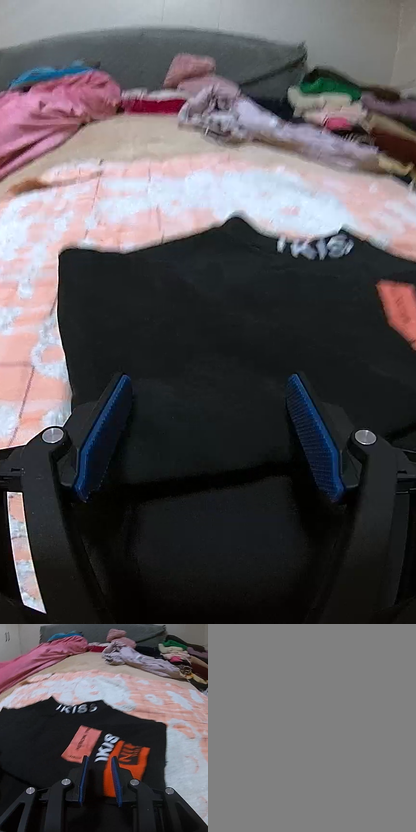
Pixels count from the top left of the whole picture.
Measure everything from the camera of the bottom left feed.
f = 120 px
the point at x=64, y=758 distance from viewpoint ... 162 millimeters
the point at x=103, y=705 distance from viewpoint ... 263 millimeters
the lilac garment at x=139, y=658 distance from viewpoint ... 733 millimeters
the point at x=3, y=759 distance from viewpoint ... 135 millimeters
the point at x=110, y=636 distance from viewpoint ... 1249 millimeters
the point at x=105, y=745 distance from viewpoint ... 175 millimeters
